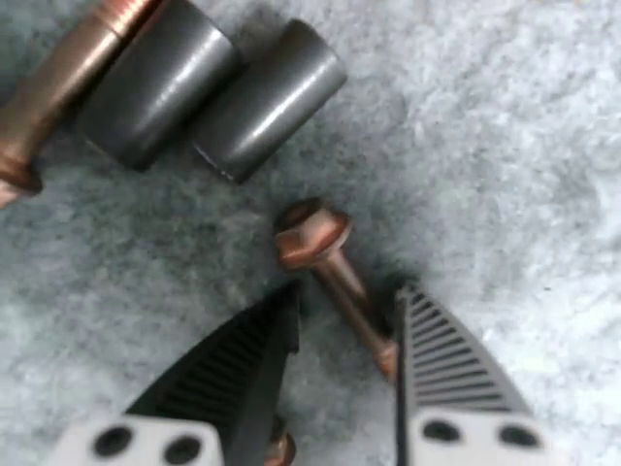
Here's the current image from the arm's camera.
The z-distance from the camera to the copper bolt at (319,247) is 0.104 m.
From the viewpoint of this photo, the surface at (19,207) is 0.100 m away.
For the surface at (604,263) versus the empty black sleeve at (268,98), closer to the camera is the empty black sleeve at (268,98).
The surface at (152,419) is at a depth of 0.082 m.
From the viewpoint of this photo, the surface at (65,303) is 0.107 m away.
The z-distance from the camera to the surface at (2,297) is 0.104 m.
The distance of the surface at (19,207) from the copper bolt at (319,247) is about 0.069 m.
